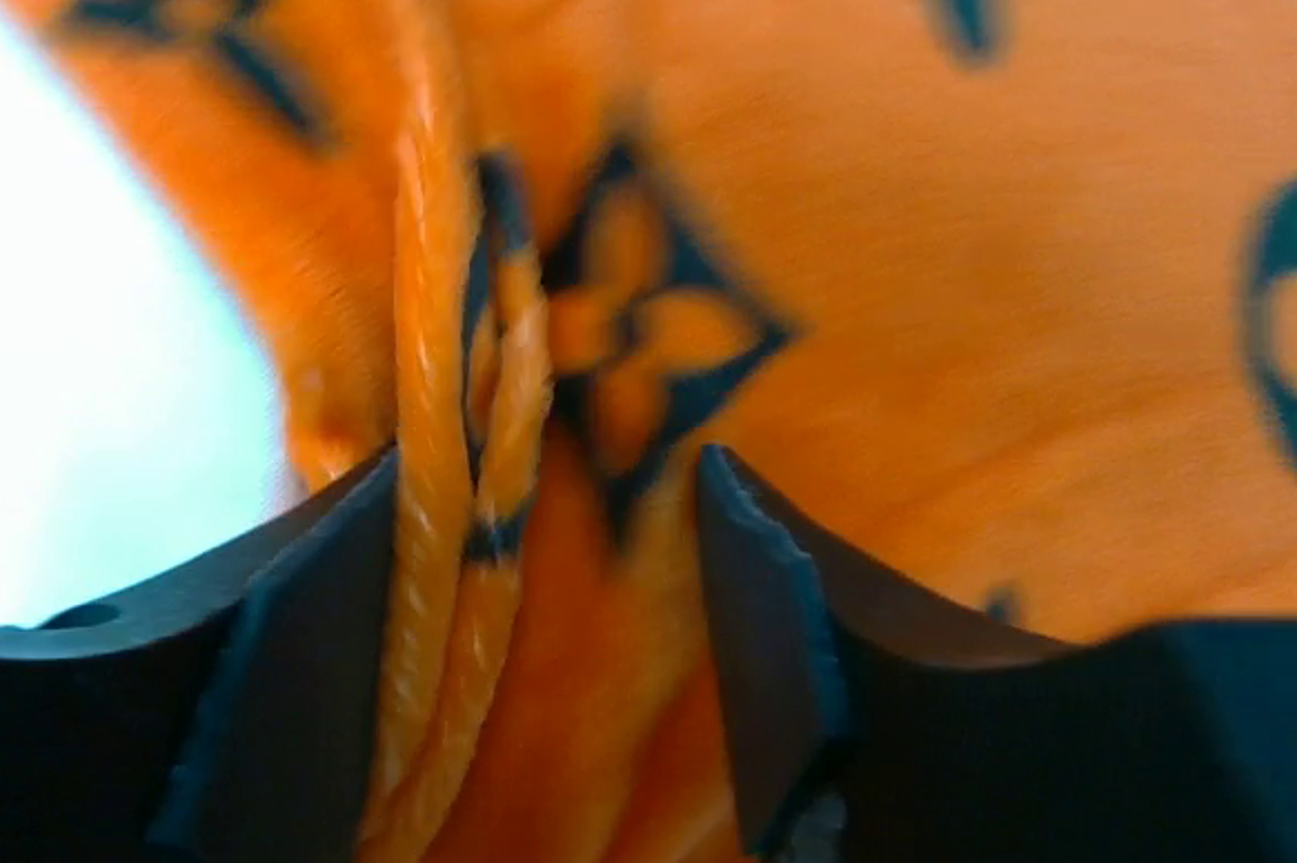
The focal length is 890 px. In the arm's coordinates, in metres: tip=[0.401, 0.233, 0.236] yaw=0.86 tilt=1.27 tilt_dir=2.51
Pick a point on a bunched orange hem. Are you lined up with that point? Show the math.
Bunched orange hem: pixel (439, 379)
Where the gripper would land, going straight down: (586, 486)
Offset right in the image: about -0.018 m
Offset up in the image: about 0.011 m
Image right, in the arm's axes = (cos(yaw), sin(yaw)) = (cos(0.86), sin(0.86)) = (0.652, 0.758)
Image up, in the arm's axes = (-sin(yaw), cos(yaw)) = (-0.758, 0.652)
Move = offset right * image right + offset up * image up = -0.018 * (0.652, 0.758) + 0.011 * (-0.758, 0.652) = (-0.020, -0.006) m
Target = tip + move = (0.401, 0.233) + (-0.020, -0.006) = (0.381, 0.227) m
Distance to move = sqrt((-0.020)^2 + (-0.006)^2) = 0.021 m
Lined up (within 0.02 m)? 0.021 >= 0.02, so no
